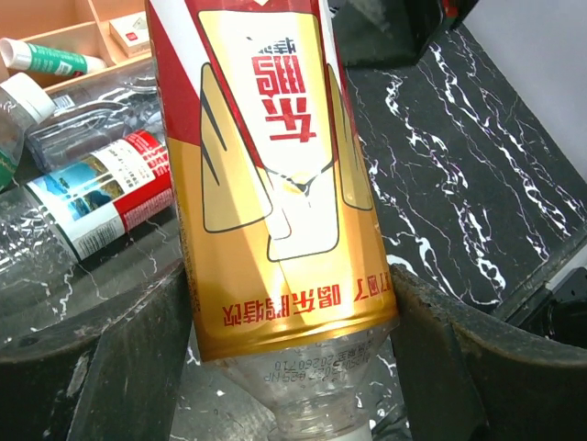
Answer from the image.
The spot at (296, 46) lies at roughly 0.121 m from the camera.
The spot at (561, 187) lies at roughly 0.555 m from the camera.
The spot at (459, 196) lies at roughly 0.475 m from the camera.
